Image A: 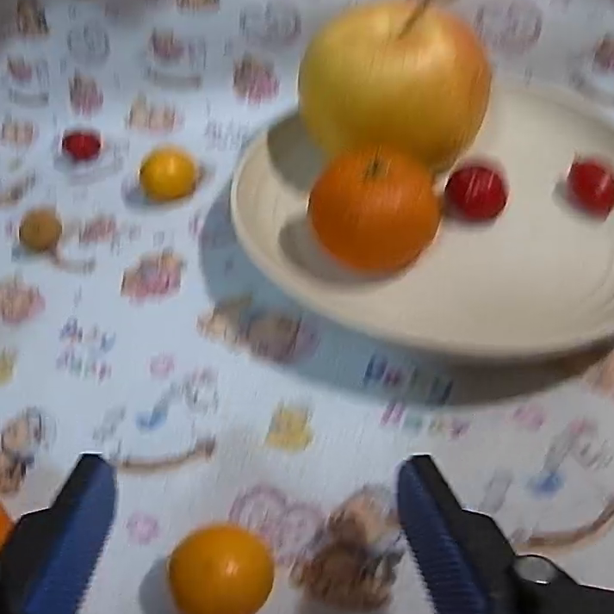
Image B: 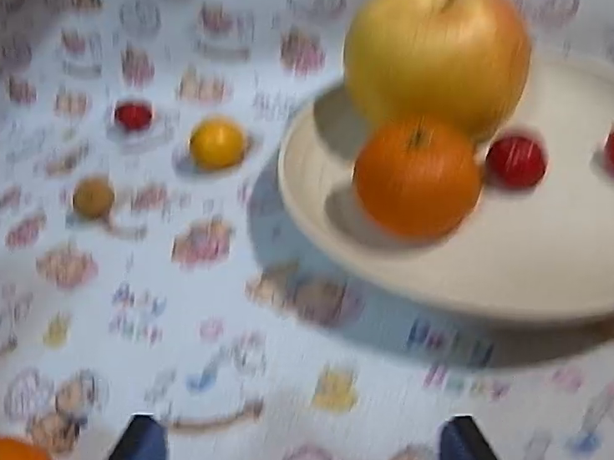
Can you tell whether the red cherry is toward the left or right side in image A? right
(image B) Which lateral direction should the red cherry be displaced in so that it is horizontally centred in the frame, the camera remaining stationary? left
